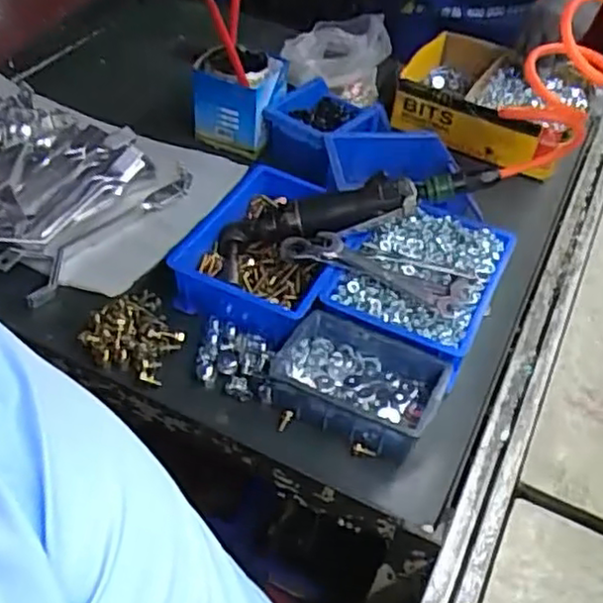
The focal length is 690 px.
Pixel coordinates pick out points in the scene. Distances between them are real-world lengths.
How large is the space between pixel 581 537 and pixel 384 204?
0.36 meters

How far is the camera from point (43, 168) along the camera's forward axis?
0.83 metres

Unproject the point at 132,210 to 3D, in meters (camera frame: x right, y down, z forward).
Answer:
(-0.193, -0.104, 0.789)

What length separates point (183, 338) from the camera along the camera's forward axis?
2.239ft

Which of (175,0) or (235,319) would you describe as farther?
(175,0)

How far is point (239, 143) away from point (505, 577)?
2.023 ft

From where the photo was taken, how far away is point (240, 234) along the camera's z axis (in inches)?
28.89

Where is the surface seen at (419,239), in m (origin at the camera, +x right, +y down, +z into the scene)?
(0.125, -0.066, 0.735)

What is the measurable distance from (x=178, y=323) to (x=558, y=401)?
15.25 inches

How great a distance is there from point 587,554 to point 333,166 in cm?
51.1

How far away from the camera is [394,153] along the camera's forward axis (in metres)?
0.87

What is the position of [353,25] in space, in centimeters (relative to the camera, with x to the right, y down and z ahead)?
(8.2, -43.0, 108.6)

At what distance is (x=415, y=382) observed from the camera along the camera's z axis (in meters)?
0.64

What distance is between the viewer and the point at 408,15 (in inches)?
55.39

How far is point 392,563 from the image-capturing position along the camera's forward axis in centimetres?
60.0

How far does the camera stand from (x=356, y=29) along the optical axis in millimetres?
1087

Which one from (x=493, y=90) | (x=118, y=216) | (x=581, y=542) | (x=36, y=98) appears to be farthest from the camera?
(x=493, y=90)

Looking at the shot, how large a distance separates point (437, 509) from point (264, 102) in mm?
555

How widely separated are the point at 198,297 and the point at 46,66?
1.834 ft

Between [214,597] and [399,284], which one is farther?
[399,284]

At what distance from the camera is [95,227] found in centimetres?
76.6

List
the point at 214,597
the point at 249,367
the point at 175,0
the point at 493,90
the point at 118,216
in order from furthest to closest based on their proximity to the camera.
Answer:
the point at 175,0
the point at 493,90
the point at 118,216
the point at 249,367
the point at 214,597

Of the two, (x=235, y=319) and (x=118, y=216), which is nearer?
(x=235, y=319)
